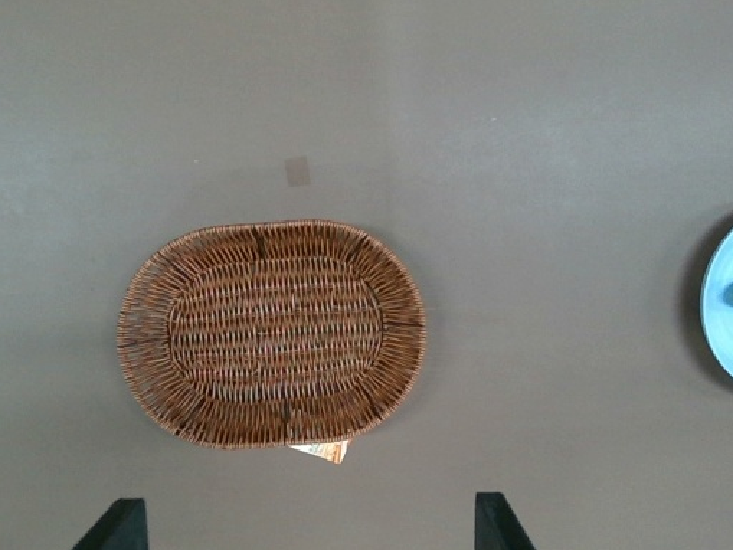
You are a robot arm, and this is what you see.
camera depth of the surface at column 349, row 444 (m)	0.59
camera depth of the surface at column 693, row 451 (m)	0.61
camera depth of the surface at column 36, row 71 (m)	0.54
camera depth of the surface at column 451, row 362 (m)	0.59
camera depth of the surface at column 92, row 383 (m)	0.57
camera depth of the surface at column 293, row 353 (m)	0.57
